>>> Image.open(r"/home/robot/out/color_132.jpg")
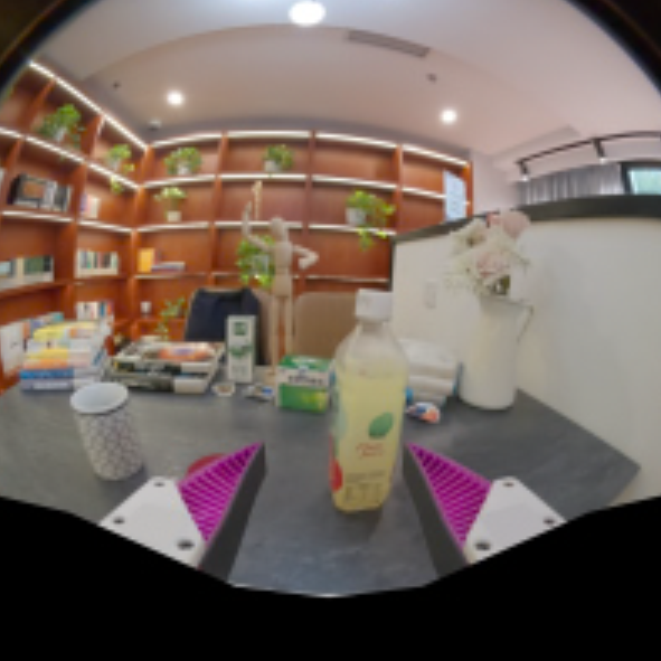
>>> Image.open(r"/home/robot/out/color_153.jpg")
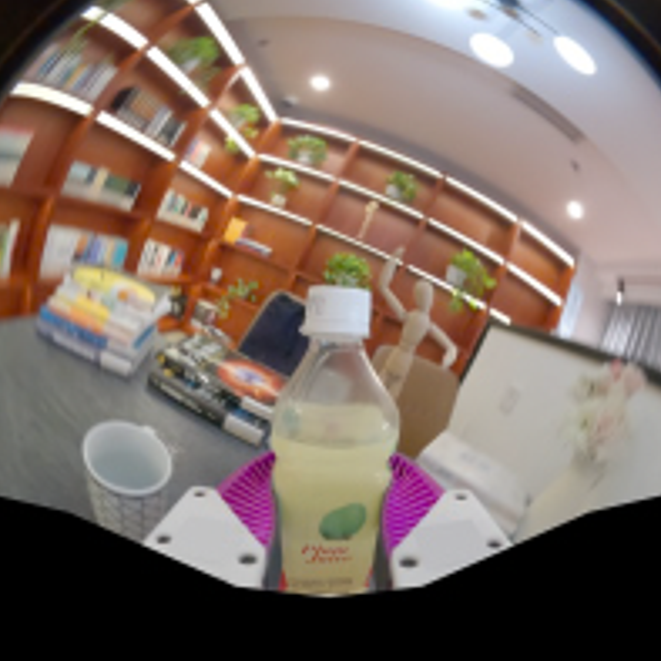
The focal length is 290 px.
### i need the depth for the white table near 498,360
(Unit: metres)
~1.08 m

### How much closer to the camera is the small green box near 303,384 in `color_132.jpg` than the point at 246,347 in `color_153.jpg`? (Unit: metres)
0.58 m

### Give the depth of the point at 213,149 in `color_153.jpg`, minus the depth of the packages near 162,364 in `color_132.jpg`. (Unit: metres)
1.37 m

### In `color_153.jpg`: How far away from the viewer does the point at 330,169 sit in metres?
~2.28 m

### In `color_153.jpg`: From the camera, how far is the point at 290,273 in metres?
~2.41 m

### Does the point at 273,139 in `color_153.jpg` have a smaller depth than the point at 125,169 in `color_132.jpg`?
no

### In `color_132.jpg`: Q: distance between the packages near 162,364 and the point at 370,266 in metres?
~2.31 m

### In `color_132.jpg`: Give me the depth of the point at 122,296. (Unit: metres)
~2.19 m

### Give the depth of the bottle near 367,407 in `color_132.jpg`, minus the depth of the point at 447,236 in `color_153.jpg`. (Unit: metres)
-2.07 m

